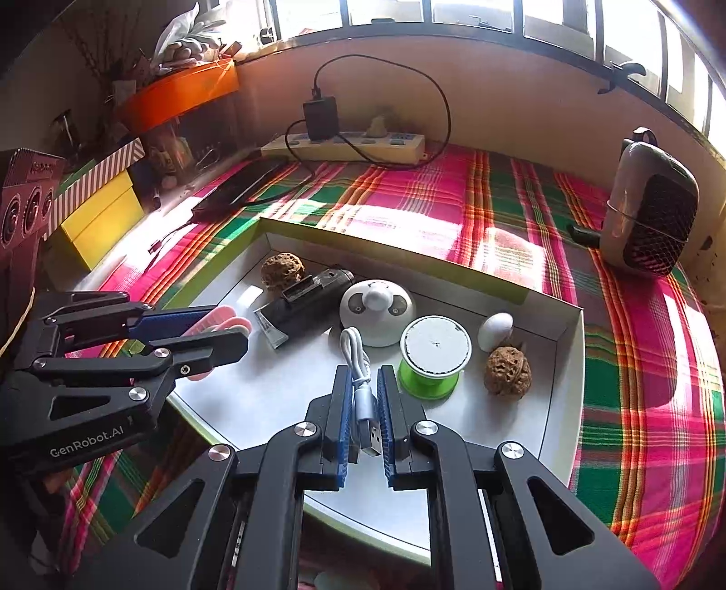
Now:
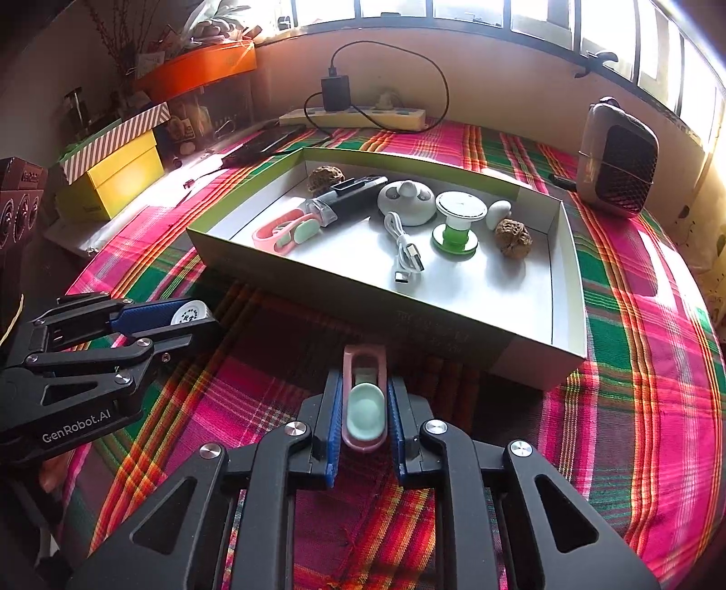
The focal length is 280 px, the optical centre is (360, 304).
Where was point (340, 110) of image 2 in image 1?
[326, 140]
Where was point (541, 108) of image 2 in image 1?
[558, 130]
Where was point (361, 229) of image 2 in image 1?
[317, 352]
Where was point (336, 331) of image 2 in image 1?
hidden
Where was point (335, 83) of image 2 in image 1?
[318, 108]
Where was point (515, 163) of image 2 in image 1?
[528, 209]
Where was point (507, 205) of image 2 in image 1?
[507, 321]
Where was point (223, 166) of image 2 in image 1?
[193, 219]
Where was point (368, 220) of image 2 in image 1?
[327, 335]
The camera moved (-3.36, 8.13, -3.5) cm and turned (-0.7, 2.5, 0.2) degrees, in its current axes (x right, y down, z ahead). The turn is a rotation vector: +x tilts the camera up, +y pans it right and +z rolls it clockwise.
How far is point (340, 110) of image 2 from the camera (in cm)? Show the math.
Match in image 1: (326, 140)
Lens distortion: too large to triangulate
Depth by eye ≈ 40.2 cm
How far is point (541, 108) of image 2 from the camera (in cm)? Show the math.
Match in image 1: (558, 130)
Lens distortion: too large to triangulate
Depth by eye ≈ 33.8 cm
